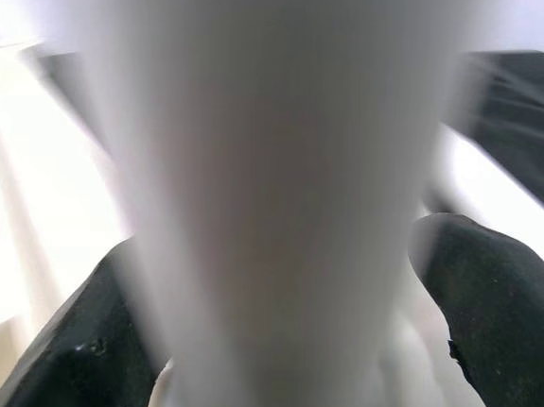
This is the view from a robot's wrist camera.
Comparing point 417,272 with point 482,344, the nearer to the camera is point 482,344.
The picture puts point 510,369 at a depth of seven centimetres.
The picture puts point 484,353 at a depth of seven centimetres.
The z-distance from the camera to point 99,381 is six centimetres.
Taking depth into account, point 99,381 and point 499,375 are seven centimetres apart.
Point 499,375 is at a depth of seven centimetres.
The distance between the lens and point 451,216 is nine centimetres.
